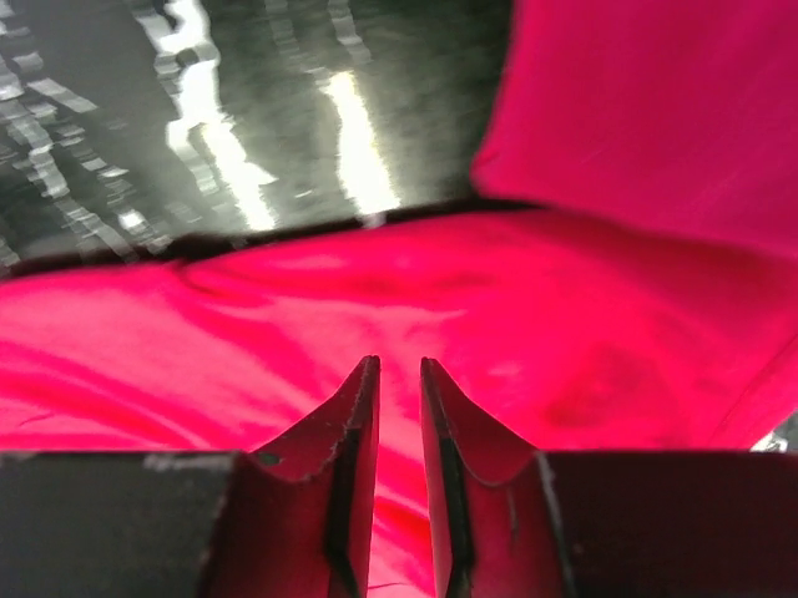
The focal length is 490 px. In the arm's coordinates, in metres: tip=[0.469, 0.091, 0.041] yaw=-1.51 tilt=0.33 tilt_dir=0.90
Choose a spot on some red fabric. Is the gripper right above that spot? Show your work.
Red fabric: pixel (646, 115)
Going straight down, the gripper lands at: (416, 316)
Offset right in the picture ≈ 0.054 m
Offset up in the picture ≈ 0.072 m
Picture right, in the arm's axes = (cos(yaw), sin(yaw)) = (cos(-1.51), sin(-1.51)) = (0.061, -0.998)
Picture up, in the arm's axes = (-sin(yaw), cos(yaw)) = (0.998, 0.061)
Move = offset right × picture right + offset up × picture up = 0.054 × (0.061, -0.998) + 0.072 × (0.998, 0.061) = (0.075, -0.050) m
Goal = tip + move = (0.469, 0.091) + (0.075, -0.050) = (0.544, 0.041) m
Distance to move = √(0.075² + (-0.050)²) = 0.090 m
Lined up (within 0.02 m)? 0.090 ≥ 0.02, so no
